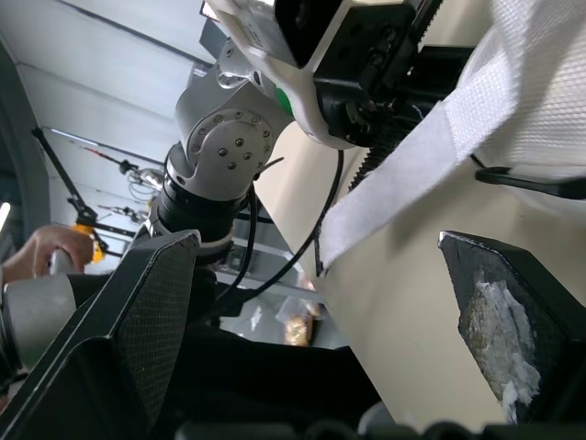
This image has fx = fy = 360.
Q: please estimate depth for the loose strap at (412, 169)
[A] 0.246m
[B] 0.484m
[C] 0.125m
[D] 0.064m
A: [C] 0.125m
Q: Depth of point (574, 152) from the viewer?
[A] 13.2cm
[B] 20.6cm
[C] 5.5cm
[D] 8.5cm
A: [D] 8.5cm
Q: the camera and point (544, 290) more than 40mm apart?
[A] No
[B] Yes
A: [B] Yes
